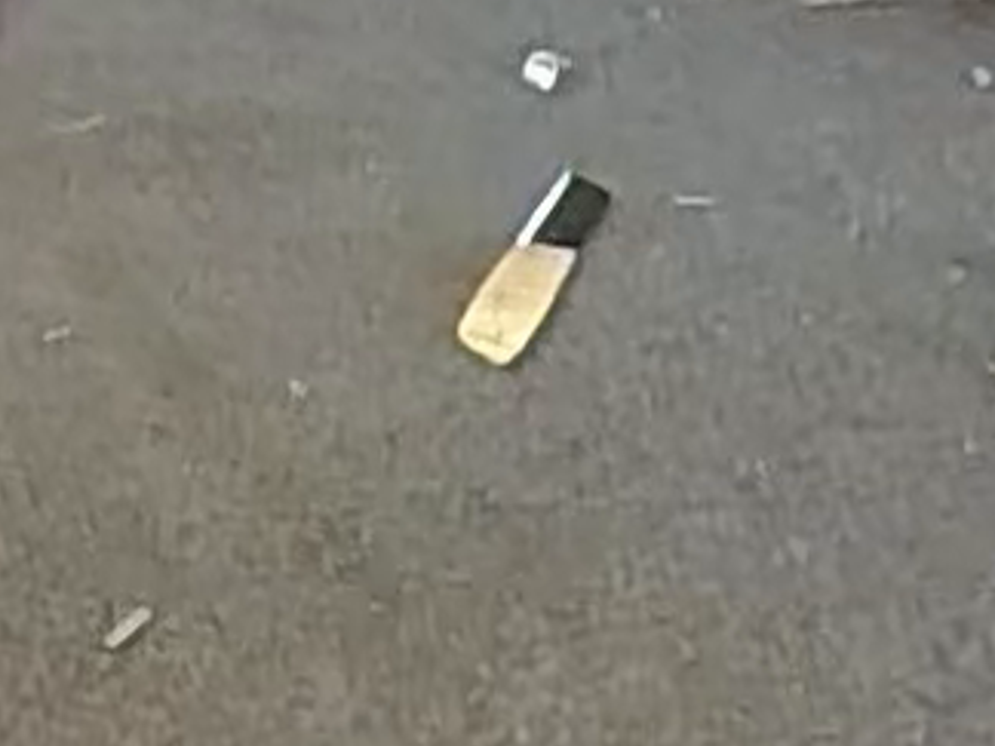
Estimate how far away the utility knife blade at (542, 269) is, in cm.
59.8
